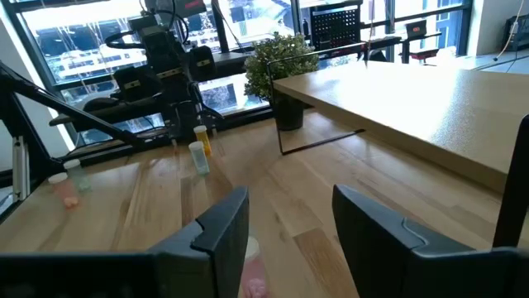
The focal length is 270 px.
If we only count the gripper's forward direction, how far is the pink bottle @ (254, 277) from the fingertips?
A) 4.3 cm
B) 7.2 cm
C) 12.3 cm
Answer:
C
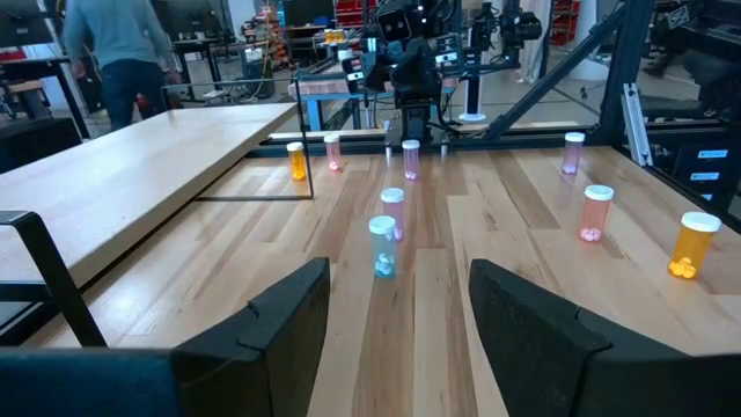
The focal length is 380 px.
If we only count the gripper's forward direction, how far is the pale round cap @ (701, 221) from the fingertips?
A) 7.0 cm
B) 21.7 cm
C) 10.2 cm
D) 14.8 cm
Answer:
B
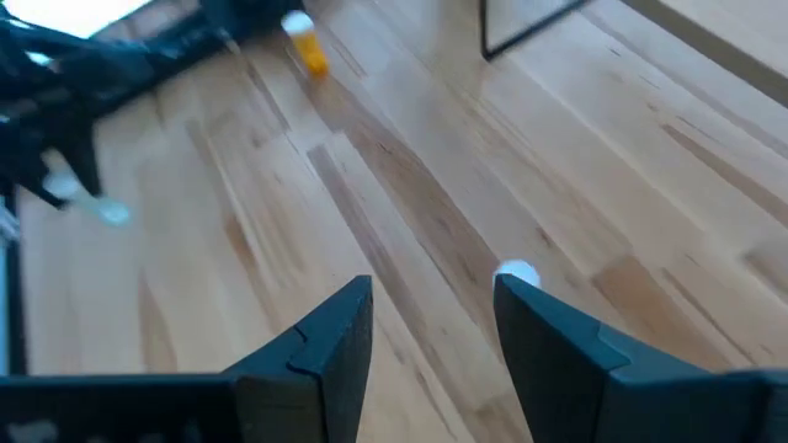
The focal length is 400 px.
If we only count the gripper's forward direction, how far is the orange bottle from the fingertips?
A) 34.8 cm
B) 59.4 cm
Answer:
A
